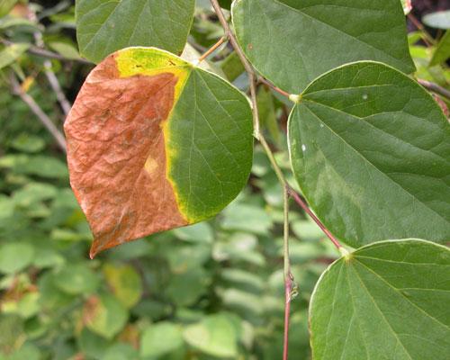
**Question:** Estimate how far from the lens the heart-shaped leaf at (155, 145) is. Use a full sentence.
**Answer:** From where the picture was taken, the heart-shaped leaf at (155, 145) is about 318 millimeters away.

**Question:** Determine whether pixel (418, 195) is positioned at a distance of less than 500 millimeters from the camera.
**Answer:** yes

**Question:** Estimate depth: pixel (391, 231). Use a full sentence.
**Answer:** The distance from the camera to pixel (391, 231) is 308 millimeters.

**Question:** Is the leaf stem at (314, 218) in excess of 150 millimeters from the lens?
**Answer:** yes

**Question:** distance camera pixel (312, 51)
Use a full sentence.
**Answer:** In this image, the depth of pixel (312, 51) is roughly 322 millimeters.

**Question:** More than 100 millimeters between the camera and pixel (108, 209)?
**Answer:** yes

